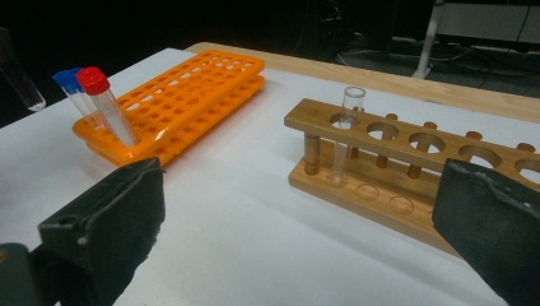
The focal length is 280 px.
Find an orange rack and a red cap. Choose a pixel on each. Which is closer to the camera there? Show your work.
Orange rack: at (178, 105), depth ≈ 33.6 cm
Red cap: at (92, 79), depth ≈ 23.5 cm
Depths: 23.5 < 33.6
Closer: red cap
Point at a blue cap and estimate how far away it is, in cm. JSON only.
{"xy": [64, 78], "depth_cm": 26.8}
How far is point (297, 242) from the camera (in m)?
0.237
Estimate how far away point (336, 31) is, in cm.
184.7
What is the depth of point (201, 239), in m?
0.249
